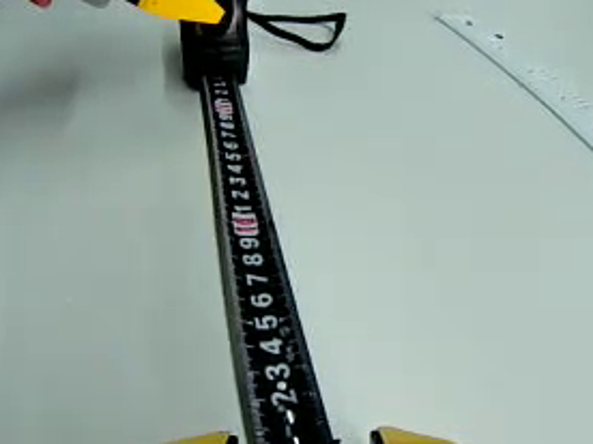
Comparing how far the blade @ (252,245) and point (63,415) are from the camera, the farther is the blade @ (252,245).
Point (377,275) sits 0.184 m from the camera.
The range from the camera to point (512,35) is 0.376 m.
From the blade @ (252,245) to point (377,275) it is 0.053 m.
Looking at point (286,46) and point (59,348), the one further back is point (286,46).
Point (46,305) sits 0.172 m from the camera.
